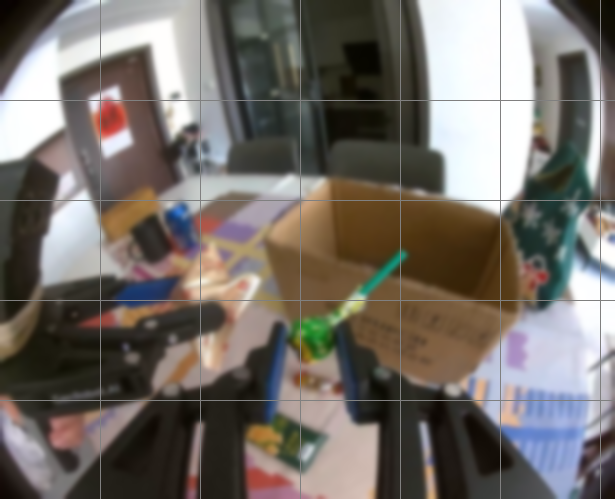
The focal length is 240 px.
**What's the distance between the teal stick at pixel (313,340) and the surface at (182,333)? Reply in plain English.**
The straight-line distance between the teal stick at pixel (313,340) and the surface at (182,333) is 66 mm.

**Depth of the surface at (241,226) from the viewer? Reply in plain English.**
The surface at (241,226) has a depth from the camera of 552 mm.

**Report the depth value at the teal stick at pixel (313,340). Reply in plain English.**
The depth of the teal stick at pixel (313,340) is 111 mm.

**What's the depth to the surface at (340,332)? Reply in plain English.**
The z-distance from the camera to the surface at (340,332) is 106 mm.

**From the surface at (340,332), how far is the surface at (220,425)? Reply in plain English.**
The distance from the surface at (340,332) to the surface at (220,425) is 69 mm.

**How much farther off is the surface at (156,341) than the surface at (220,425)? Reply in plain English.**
The surface at (156,341) sits deeper in the scene than the surface at (220,425), by 32 mm.

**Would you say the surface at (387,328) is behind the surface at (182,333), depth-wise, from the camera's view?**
yes

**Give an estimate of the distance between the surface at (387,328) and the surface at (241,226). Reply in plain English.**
The segment joining the surface at (387,328) and the surface at (241,226) has a length of 451 mm.

